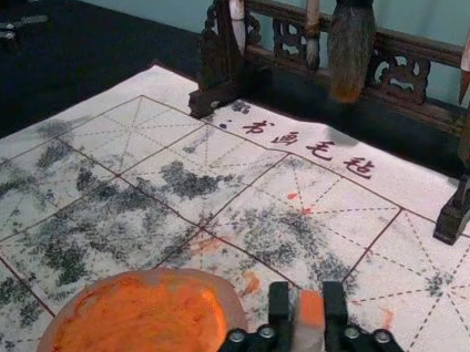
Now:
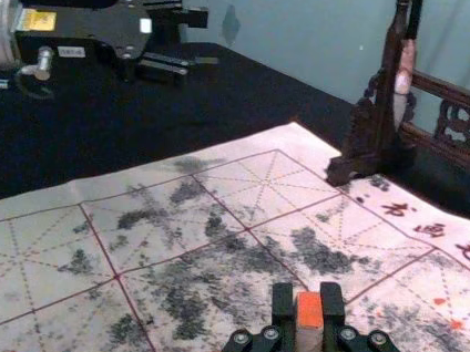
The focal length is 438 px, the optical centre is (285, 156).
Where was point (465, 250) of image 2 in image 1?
[314, 150]
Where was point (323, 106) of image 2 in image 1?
[184, 45]
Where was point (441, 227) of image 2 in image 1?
[295, 134]
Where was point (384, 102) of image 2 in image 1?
[226, 30]
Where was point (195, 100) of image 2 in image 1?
[50, 62]
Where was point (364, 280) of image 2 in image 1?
[227, 194]
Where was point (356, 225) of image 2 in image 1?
[220, 149]
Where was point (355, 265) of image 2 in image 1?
[220, 183]
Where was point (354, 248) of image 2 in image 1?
[219, 169]
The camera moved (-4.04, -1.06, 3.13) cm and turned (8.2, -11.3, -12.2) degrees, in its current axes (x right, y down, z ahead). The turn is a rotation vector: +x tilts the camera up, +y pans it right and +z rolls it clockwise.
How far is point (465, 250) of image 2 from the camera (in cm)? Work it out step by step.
Same point in image 1: (314, 150)
Lens distortion: small
Without the rotation = (314, 150) rotated by (-8.2, 11.3, 12.2) degrees = (397, 230)
Disparity in x = 397 - 465 = -68 px
Pixels from centre = 397 - 285 = 112 px
Depth = (focal length * move right - pixels from centre * move ahead) / disparity = (438 * (-4.04) - 112 * 3.13) / (-68) = (-1769.52 - 350.56) / (-68) = -2120.08 / (-68) = 31.2 cm
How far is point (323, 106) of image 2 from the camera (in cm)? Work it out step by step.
Same point in image 1: (184, 45)
Lens distortion: small
Without the rotation = (184, 45) rotated by (-8.2, 11.3, 12.2) degrees = (291, 102)
Disparity in x = 291 - 323 = -32 px
Pixels from centre = 291 - 285 = 6 px
Depth = (focal length * move right - pixels from centre * move ahead) / disparity = (438 * (-4.04) - 6 * 3.13) / (-32) = (-1769.52 - 18.78) / (-32) = -1788.3 / (-32) = 55.9 cm
